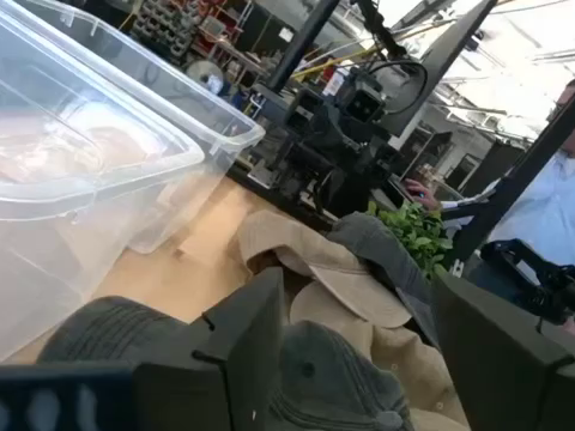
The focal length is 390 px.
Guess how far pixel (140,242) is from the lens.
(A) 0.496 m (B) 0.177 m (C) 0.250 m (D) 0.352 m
(D)
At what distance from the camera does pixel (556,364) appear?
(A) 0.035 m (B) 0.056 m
(B)
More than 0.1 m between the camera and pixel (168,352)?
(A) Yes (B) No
(B)
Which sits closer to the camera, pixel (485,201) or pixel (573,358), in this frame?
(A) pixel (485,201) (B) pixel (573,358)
(B)
